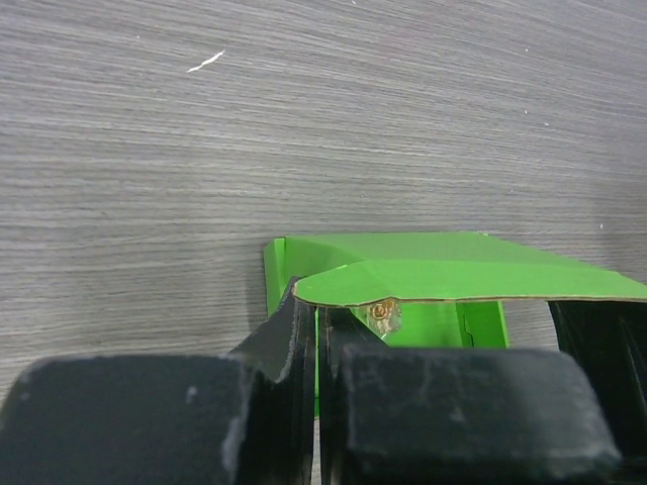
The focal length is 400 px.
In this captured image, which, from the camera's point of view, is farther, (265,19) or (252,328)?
(265,19)

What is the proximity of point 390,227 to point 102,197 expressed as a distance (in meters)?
0.15

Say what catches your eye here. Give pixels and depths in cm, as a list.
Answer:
- green panel (455, 271): 12.0 cm

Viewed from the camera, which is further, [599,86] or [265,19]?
[599,86]

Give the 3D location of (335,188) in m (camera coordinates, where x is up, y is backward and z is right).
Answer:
(0.032, -0.228, 0.006)

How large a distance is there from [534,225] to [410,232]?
4.13 inches

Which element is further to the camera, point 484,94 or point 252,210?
point 484,94

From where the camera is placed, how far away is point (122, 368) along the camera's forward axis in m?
0.03

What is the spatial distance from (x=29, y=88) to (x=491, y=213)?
268mm

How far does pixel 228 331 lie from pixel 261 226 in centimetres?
5.5

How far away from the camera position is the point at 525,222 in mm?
278

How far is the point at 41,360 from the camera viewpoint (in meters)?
0.16

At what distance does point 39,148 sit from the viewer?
0.579 ft

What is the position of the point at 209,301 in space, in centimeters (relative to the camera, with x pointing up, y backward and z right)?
(-2.7, -19.0, -5.5)

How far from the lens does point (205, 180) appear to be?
0.20 m

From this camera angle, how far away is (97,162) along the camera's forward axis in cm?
18.4

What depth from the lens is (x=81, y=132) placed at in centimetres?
18.4

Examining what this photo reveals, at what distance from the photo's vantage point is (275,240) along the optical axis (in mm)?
193
